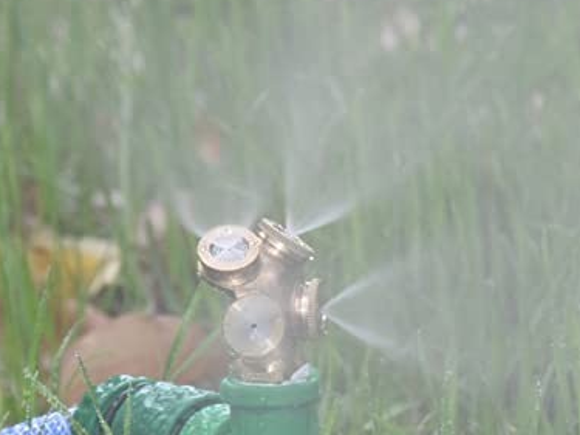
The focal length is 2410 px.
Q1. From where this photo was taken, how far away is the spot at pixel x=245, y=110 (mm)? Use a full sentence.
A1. The camera is separated from the spot at pixel x=245, y=110 by 1009 millimetres.

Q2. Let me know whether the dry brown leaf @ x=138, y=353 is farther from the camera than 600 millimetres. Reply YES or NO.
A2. YES

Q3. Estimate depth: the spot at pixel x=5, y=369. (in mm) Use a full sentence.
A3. By my estimate, the spot at pixel x=5, y=369 is 874 millimetres from the camera.

